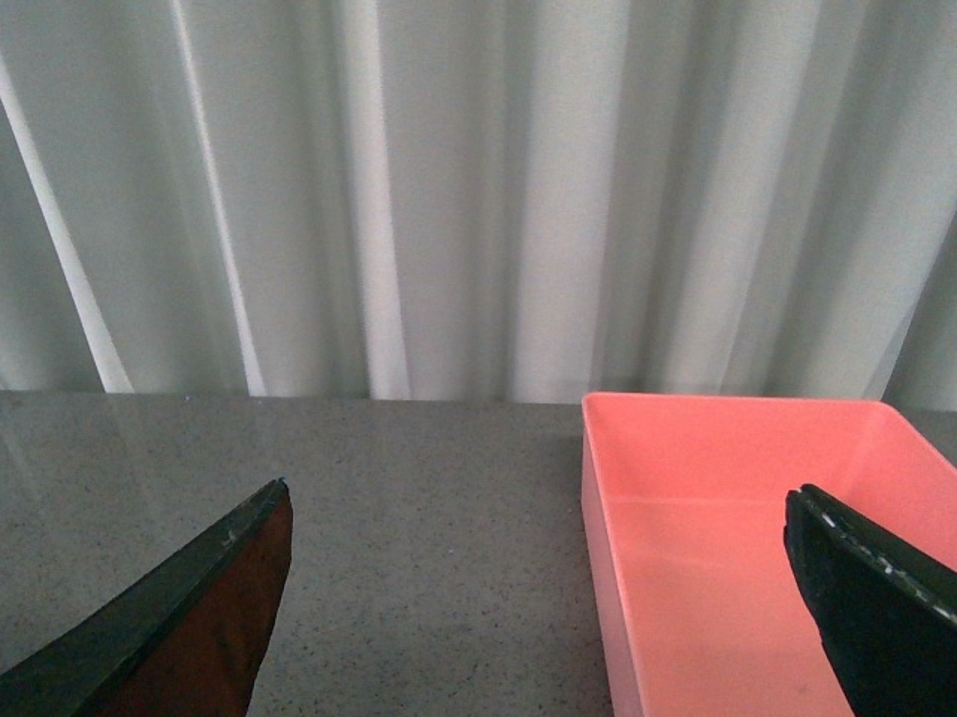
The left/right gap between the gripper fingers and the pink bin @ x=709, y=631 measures 148 mm right.
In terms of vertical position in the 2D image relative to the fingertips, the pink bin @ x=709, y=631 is further down.
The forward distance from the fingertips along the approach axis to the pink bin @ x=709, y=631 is 181 mm.
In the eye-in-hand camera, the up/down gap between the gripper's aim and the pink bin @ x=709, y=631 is 287 mm down.
